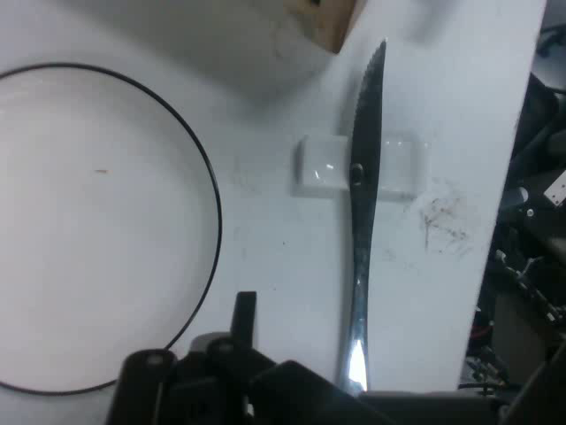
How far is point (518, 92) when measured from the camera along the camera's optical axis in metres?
0.317

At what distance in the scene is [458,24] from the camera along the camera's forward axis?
0.318 meters

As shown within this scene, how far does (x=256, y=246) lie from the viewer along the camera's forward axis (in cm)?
31.4

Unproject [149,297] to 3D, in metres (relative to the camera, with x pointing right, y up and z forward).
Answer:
(-0.078, -0.049, 0.310)

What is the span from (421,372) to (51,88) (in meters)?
0.269

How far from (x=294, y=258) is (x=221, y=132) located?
86mm

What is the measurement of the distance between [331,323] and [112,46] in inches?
8.12

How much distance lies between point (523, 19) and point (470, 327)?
184mm

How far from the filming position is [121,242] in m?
0.311

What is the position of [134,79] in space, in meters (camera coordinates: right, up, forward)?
(-0.087, 0.078, 0.315)

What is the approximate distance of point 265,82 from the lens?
0.316 m

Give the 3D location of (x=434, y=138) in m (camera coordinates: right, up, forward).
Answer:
(0.089, 0.043, 0.316)

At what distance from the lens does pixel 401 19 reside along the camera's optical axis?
31.7 centimetres

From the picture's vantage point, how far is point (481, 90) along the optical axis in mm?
317

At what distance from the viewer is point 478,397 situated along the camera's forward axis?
10.1 centimetres

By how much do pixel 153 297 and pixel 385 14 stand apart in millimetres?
214

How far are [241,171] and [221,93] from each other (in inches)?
1.87

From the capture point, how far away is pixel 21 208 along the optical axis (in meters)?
0.311
